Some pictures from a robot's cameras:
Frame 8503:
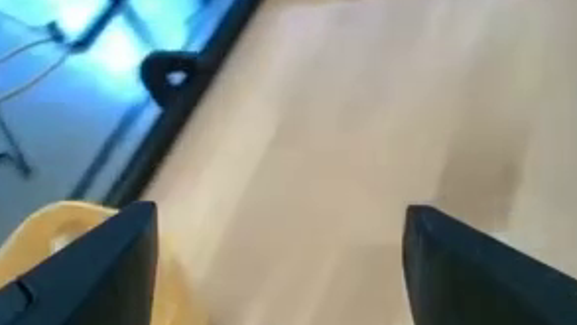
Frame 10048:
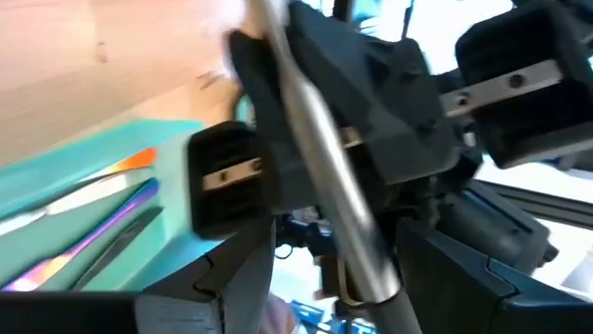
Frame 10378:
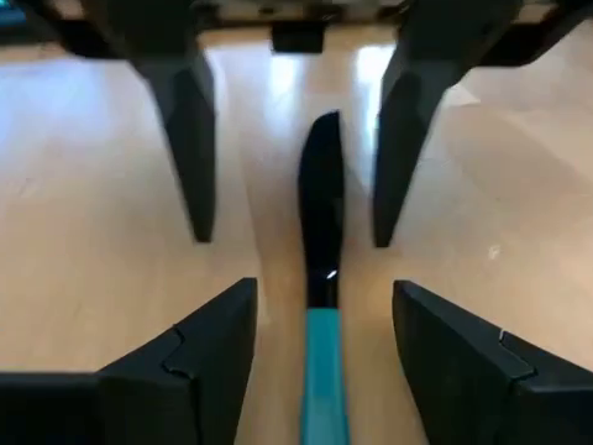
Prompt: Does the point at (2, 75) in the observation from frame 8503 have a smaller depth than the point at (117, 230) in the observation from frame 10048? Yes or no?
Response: no

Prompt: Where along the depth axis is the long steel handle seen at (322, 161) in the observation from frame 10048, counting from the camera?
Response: about 11.3 centimetres

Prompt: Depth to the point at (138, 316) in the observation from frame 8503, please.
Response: about 9.2 centimetres

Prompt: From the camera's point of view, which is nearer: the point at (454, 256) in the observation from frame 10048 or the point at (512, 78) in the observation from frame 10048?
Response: the point at (454, 256) in the observation from frame 10048

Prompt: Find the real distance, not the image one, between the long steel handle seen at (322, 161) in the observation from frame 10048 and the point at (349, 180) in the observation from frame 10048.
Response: about 1.2 centimetres

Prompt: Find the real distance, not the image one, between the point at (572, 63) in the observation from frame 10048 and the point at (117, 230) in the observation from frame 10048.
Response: about 38.0 centimetres

